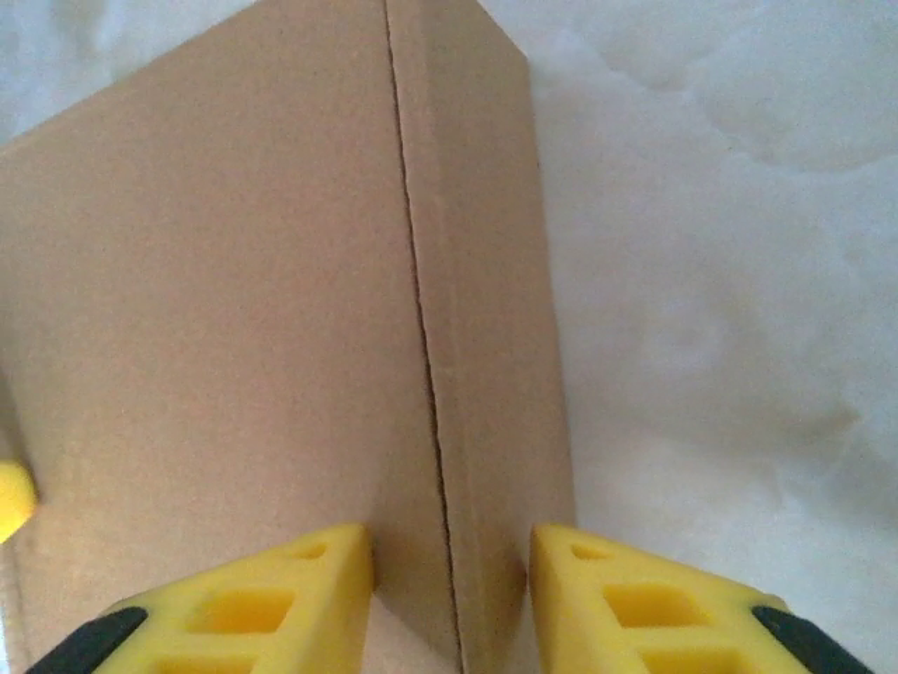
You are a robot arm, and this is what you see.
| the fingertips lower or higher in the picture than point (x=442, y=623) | higher |
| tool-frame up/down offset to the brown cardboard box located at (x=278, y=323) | up 34 millimetres |
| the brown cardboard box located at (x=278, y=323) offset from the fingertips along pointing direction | 19 millimetres |
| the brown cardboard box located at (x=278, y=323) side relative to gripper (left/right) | left |
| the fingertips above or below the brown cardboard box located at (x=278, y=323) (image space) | below |
